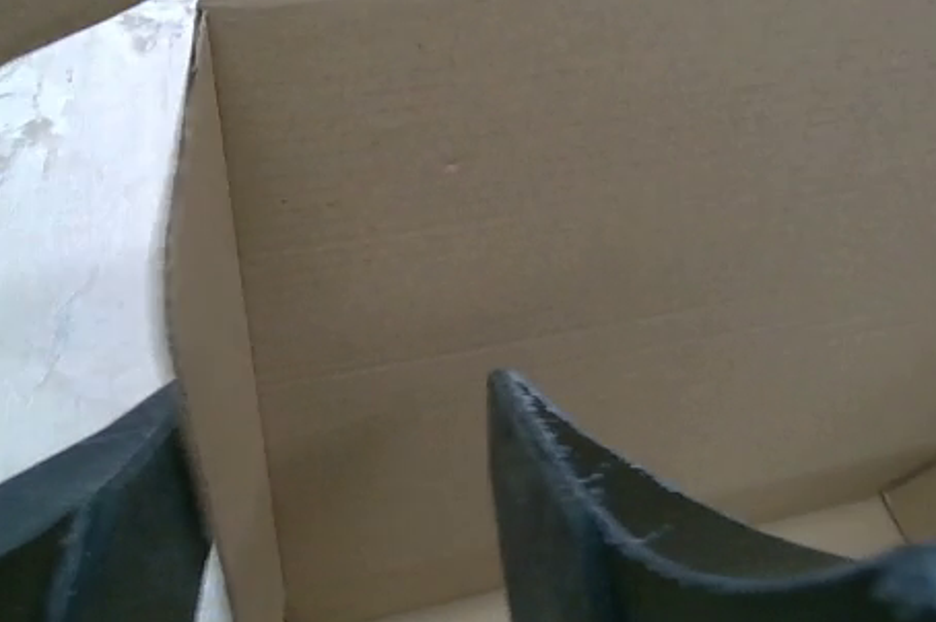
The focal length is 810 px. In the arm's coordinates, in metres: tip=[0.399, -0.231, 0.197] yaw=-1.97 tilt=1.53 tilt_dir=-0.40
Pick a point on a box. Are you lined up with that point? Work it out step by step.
Box: pixel (619, 81)
Going straight down, the gripper lands at: (321, 610)
Error right in the image ≈ 0.043 m
Error up in the image ≈ 0.042 m
Image right, in the arm's axes = (cos(yaw), sin(yaw)) = (cos(-1.97), sin(-1.97)) = (-0.389, -0.921)
Image up, in the arm's axes = (-sin(yaw), cos(yaw)) = (0.921, -0.389)
Move = error right × image right + error up × image up = 0.043 × (-0.389, -0.921) + 0.042 × (0.921, -0.389) = (0.022, -0.056) m
New position = tip + move = (0.399, -0.231) + (0.022, -0.056) = (0.421, -0.287) m
Length of the move = √(0.022² + (-0.056)²) = 0.060 m
Lined up (within 0.02 m)? 0.060 ≥ 0.02, so no
